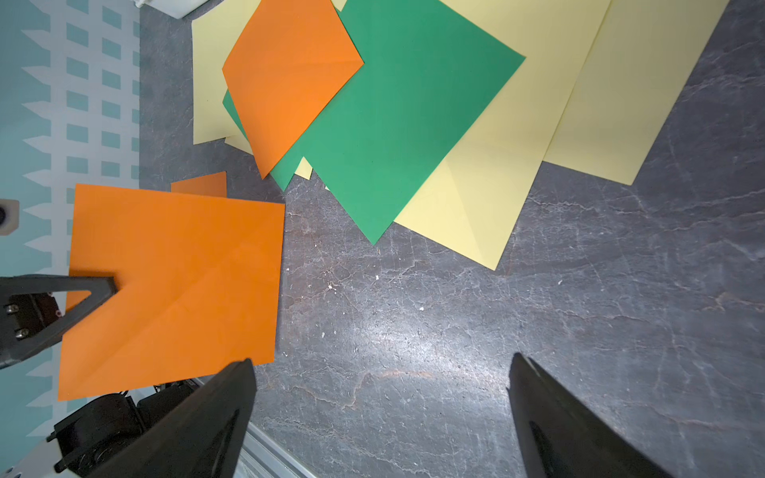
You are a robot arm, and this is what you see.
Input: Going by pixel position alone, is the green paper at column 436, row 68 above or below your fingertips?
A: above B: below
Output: A
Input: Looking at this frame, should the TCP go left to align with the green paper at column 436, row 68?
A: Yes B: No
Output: B
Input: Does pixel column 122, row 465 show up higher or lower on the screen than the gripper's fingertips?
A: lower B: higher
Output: A
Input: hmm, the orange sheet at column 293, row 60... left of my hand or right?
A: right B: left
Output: B
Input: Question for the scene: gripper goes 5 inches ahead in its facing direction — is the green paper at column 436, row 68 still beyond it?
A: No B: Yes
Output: B
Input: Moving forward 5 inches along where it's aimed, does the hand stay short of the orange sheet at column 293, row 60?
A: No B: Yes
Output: B
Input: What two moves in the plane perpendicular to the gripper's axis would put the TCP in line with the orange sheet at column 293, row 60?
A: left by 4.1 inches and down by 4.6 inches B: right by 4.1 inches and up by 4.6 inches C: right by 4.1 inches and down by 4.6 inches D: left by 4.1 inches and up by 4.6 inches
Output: D
